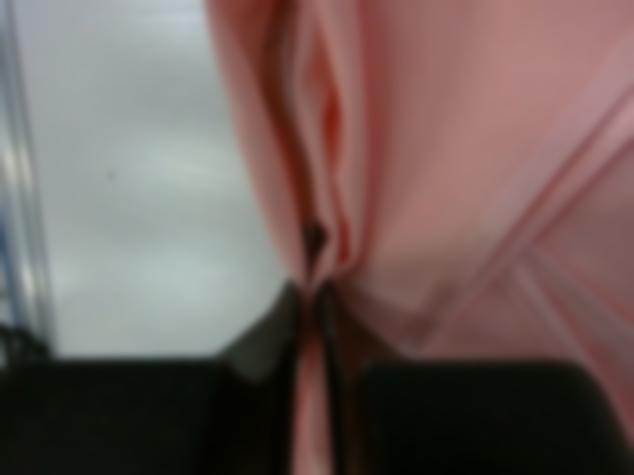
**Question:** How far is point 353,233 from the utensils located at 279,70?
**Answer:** 6.1 centimeters

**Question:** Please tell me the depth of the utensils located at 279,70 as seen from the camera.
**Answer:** 13.1 centimeters

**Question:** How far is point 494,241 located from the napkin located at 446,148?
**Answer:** 3.1 centimeters

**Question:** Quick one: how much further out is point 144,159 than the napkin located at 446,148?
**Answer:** 8.4 centimeters

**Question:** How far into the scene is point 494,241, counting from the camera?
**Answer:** 11.5 centimeters

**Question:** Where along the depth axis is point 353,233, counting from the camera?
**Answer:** 13.0 centimeters

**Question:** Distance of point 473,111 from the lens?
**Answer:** 11.2 centimeters

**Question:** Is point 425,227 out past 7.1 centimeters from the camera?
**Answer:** Yes

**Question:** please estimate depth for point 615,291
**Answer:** 10.4 centimeters

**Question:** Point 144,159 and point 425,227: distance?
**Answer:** 15.2 centimeters

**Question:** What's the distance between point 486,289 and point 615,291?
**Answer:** 3.2 centimeters

